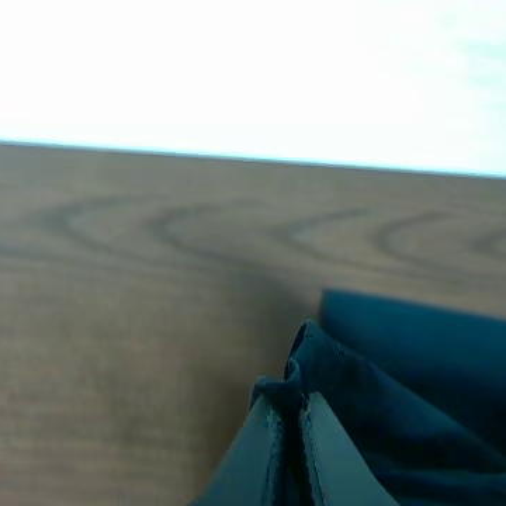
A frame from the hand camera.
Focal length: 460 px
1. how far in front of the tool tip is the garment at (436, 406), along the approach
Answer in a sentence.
The gripper's remaining advance to be level with the garment at (436, 406) is 17.7 cm.
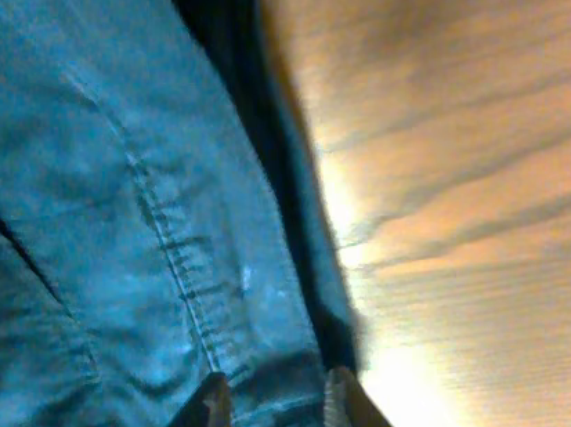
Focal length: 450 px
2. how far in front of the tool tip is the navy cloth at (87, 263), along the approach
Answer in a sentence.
The gripper's remaining advance to be level with the navy cloth at (87, 263) is 8.2 cm.
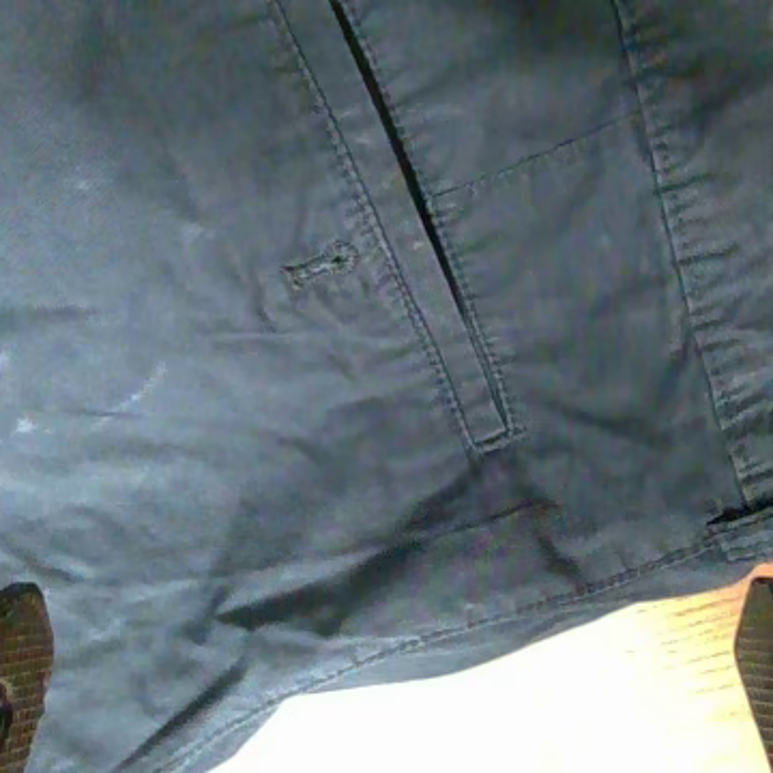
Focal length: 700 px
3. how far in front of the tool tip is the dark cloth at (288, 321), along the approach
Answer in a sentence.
The gripper's remaining advance to be level with the dark cloth at (288, 321) is 13.2 cm.
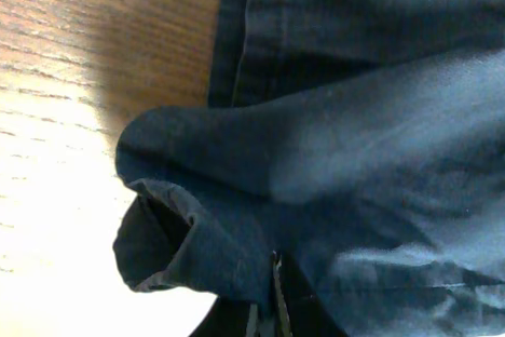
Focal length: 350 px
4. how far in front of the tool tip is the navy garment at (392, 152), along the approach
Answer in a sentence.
The gripper's remaining advance to be level with the navy garment at (392, 152) is 5.1 cm.
